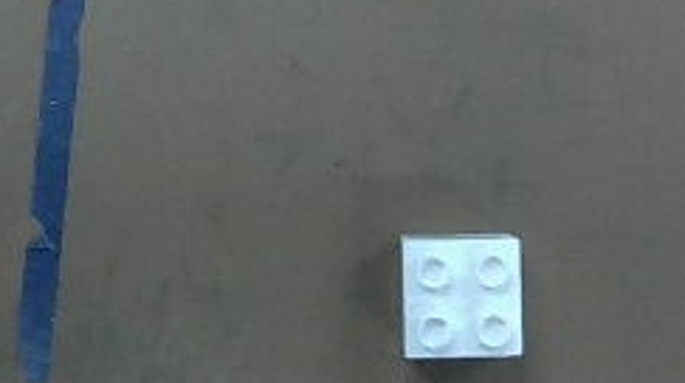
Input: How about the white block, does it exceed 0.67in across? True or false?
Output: true
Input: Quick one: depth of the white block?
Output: ~13.7in
